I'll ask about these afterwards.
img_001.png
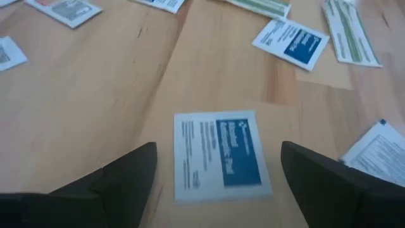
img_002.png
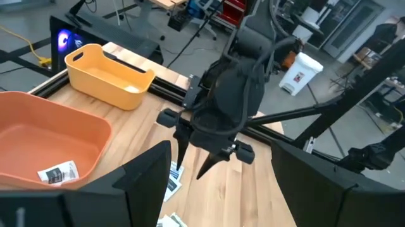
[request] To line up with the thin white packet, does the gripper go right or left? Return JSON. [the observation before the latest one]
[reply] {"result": "right"}
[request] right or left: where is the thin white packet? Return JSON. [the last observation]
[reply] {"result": "left"}
